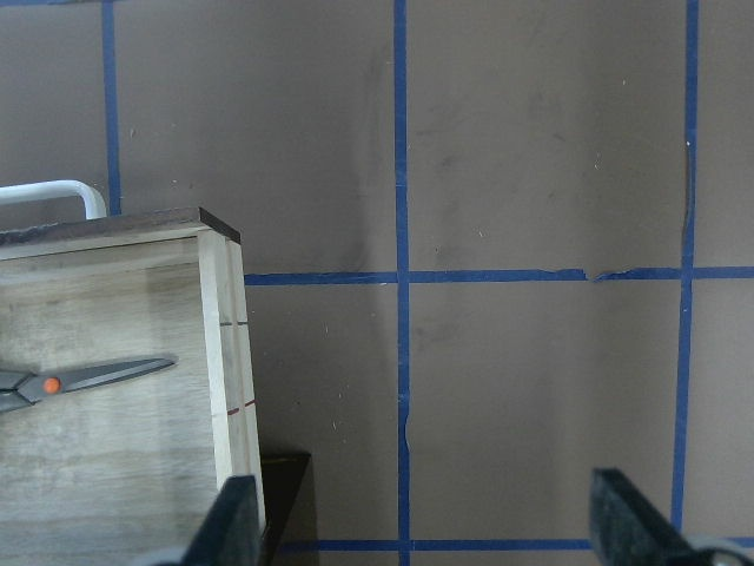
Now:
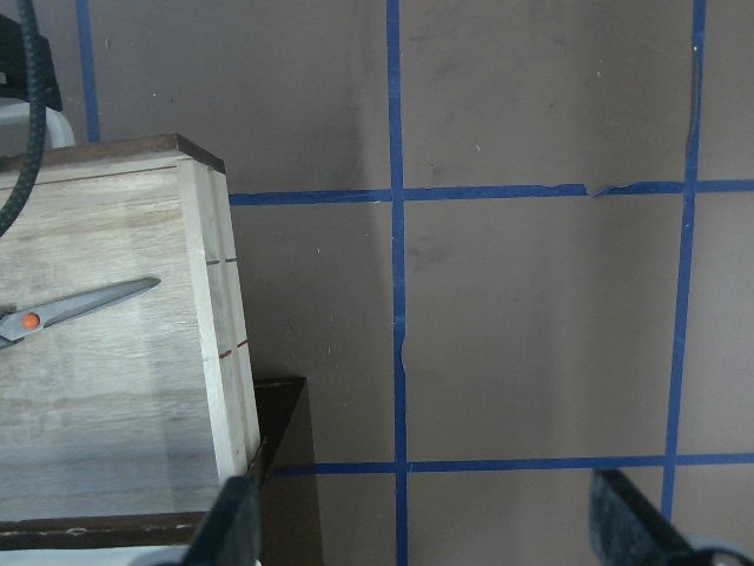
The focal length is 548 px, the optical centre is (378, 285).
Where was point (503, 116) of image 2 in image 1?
[506, 202]
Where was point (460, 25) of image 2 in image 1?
[467, 120]
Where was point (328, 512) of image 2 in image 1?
out of view
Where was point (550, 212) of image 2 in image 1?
[551, 293]
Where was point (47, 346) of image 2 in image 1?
[65, 404]
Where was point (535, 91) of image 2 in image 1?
[536, 180]
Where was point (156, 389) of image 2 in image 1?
[165, 447]
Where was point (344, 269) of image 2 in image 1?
[352, 340]
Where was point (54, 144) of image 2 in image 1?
[88, 215]
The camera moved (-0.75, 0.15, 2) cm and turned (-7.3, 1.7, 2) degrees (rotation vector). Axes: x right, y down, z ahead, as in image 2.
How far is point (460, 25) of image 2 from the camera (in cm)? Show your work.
Match in image 1: (467, 120)
Lens distortion: small
With the camera's turn undone = (467, 120) rotated by (7.3, -1.7, -2) degrees = (447, 38)
Disparity in x = 447 - 460 = -13 px
Pixels from centre = 447 - 378 = 69 px
Depth = (focal length · move right - pixels from centre · move ahead) / disparity = (548 · (-0.75) - 69 · 2) / (-13) = (-411 - 138) / (-13) = -549 / (-13) = 42.2 cm
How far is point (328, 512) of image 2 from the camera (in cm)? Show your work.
Match in image 1: out of view, so can't triangulate
Depth by eye ≈ 49.0 cm
